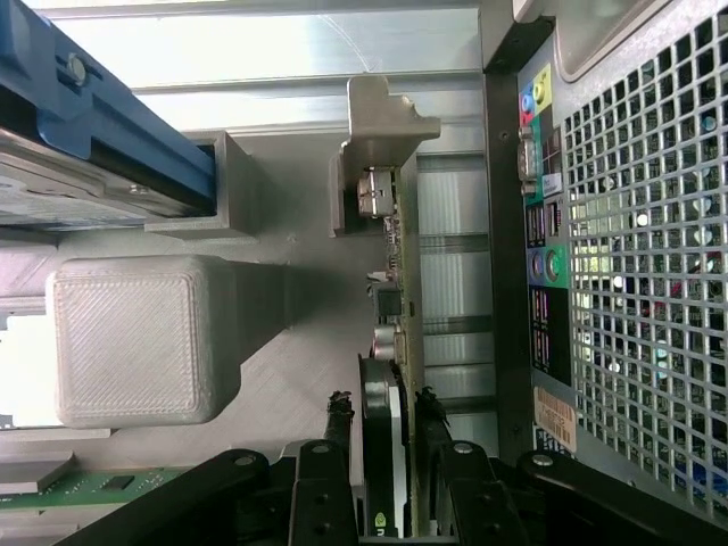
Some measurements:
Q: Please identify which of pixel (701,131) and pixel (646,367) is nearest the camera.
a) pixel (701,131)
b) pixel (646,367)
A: a)
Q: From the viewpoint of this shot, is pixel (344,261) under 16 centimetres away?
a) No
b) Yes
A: a)
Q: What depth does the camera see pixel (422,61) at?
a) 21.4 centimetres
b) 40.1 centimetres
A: a)
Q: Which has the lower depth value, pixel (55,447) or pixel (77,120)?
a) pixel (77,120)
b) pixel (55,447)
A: a)
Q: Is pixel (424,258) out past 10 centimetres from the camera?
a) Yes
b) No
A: a)
